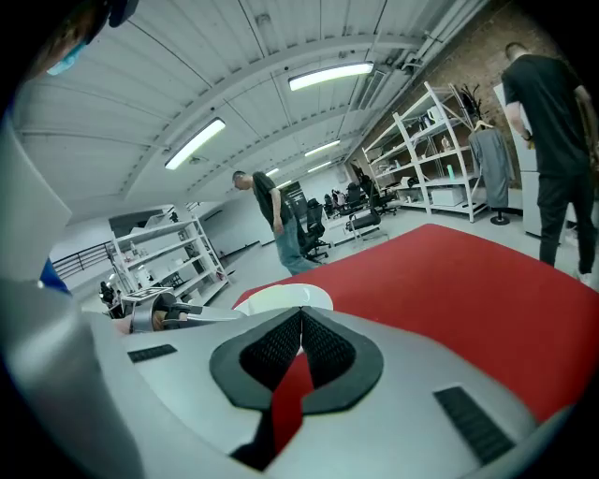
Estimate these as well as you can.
### How much distance separates the camera from the point at (314, 319)? Roughly is fine. Spell it out.
nine centimetres

### Tell me the distance between the camera and the point at (245, 322). Roughly is fine. Spell it out.
eight centimetres

### How far is the point at (354, 327) from the point at (325, 337)? Roughly is fine. Spell it out.
two centimetres

### If I'm looking through this camera, how far away is the point at (250, 323)? Roughly is fine. Spell it out.
eight centimetres

### Please estimate how far the point at (314, 319) lies from the point at (265, 342). Roughly is fine. Spell it out.
four centimetres

### In this picture, how far from the camera is the point at (325, 337)? Roughly is fine. Spell it out.
eight centimetres

